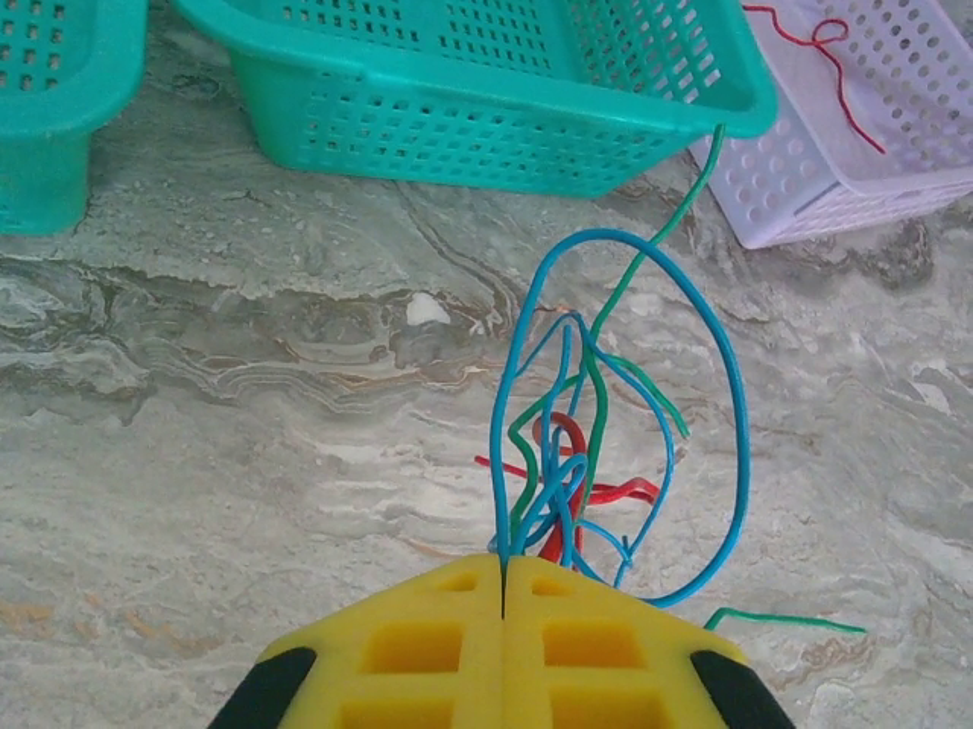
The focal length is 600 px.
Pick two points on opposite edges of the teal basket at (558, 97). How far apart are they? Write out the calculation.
True size: about 23.7 cm
Edges: (245, 98), (774, 98)
Apparent size = 774 - 245 = 529 px
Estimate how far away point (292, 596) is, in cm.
22.4
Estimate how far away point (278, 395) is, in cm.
25.0
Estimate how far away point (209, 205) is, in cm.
27.1
